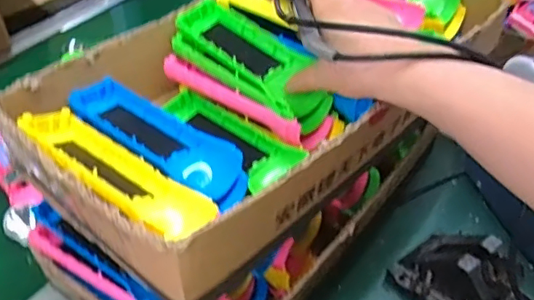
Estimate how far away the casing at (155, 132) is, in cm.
43.3
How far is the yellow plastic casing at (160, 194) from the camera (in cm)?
37.2
